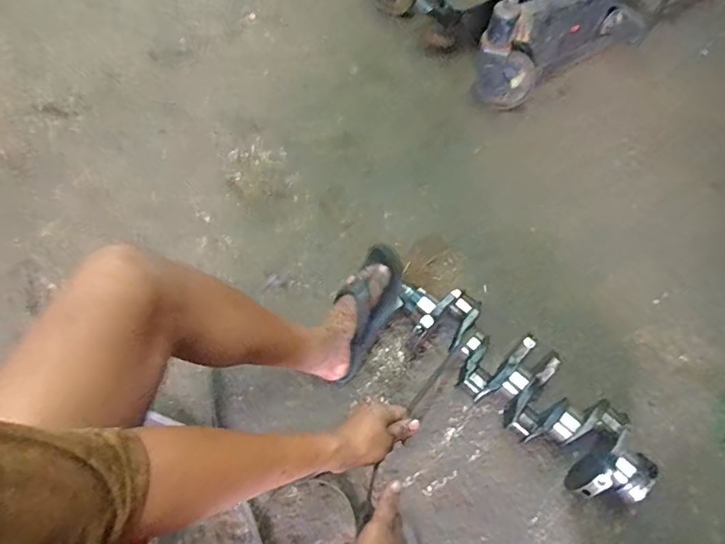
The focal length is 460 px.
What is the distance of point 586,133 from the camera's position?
115.8cm

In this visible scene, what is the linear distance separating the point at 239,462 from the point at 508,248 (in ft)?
2.603

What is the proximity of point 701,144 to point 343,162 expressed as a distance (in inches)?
36.14

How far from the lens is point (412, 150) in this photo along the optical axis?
112.0 centimetres

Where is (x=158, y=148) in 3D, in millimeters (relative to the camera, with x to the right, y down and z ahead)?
(-515, -311, 1169)

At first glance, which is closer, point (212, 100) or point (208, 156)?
point (208, 156)

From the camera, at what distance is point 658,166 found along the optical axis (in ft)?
3.767

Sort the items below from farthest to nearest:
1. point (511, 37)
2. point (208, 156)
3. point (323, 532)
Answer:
point (208, 156) > point (511, 37) > point (323, 532)

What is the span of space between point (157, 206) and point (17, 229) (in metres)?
0.301

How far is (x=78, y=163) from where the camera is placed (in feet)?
3.789

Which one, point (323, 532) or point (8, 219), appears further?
point (8, 219)

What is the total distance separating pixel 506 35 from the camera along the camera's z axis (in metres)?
1.018

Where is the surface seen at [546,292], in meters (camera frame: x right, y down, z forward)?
(0.396, 0.043, 0.996)

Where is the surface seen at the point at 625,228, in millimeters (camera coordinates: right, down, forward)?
(598, -98, 1051)

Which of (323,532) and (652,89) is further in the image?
(652,89)

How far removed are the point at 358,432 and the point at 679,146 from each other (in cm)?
114.4

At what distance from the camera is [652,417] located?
861mm

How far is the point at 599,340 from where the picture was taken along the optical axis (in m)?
0.940

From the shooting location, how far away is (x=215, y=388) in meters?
0.890

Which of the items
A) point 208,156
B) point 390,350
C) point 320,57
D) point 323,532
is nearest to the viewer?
point 323,532

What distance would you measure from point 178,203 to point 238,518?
0.691 meters

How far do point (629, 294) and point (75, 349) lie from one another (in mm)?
994

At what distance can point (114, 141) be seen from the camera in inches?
46.71
